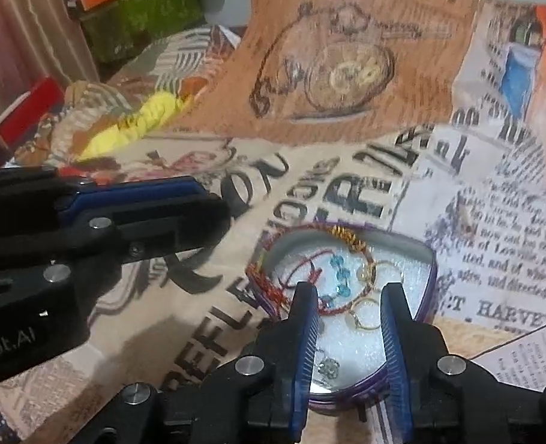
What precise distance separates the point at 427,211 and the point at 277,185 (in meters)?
0.131

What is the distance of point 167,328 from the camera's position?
0.700 ft

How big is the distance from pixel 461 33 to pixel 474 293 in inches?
16.37

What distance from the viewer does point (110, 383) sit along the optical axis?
19.2 cm

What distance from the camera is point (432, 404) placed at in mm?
67

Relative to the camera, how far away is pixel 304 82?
499 millimetres

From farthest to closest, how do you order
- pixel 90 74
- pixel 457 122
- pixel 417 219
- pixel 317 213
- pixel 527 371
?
pixel 90 74 → pixel 457 122 → pixel 317 213 → pixel 417 219 → pixel 527 371

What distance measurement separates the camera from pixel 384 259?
7.64 inches

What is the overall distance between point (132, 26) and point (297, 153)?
54.09 inches

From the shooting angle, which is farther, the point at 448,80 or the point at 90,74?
the point at 90,74

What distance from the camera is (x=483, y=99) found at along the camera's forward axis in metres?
0.345

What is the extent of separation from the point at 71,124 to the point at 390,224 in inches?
35.20

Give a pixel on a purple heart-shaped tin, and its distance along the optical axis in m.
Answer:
(419, 273), 0.179 m

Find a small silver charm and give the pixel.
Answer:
(330, 370)

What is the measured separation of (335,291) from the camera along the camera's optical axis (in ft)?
0.633

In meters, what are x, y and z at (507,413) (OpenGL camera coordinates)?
(0.047, -0.042, -0.059)

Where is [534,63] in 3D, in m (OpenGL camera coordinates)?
(0.384, 0.240, -0.416)

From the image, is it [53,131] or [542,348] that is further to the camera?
[53,131]

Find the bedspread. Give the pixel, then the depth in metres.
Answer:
(536, 228), 0.194 metres

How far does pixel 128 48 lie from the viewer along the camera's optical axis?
1.416 m
